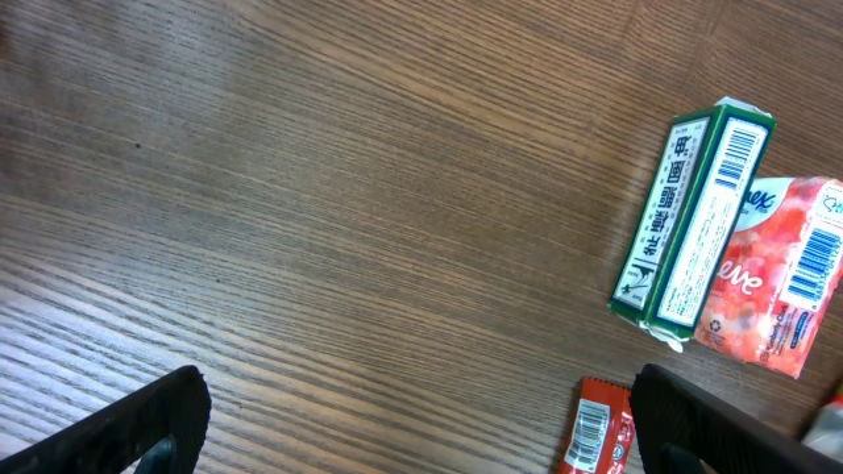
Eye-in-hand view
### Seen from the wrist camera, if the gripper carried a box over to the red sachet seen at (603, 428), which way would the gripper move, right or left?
right

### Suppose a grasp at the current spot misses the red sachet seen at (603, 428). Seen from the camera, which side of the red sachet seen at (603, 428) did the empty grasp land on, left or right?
left

